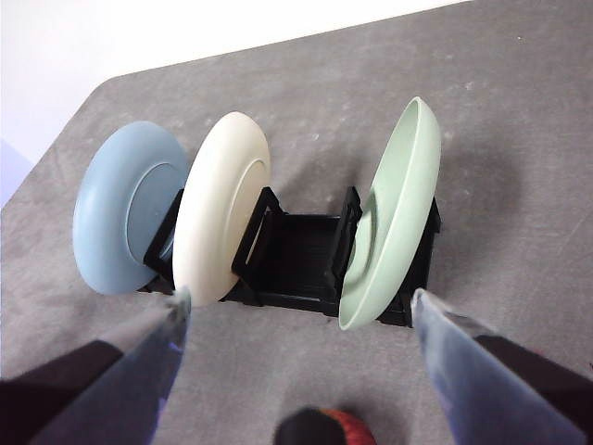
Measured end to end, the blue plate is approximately 7.5 inches.
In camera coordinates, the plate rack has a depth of 18.6 inches.
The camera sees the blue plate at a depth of 16.5 inches.
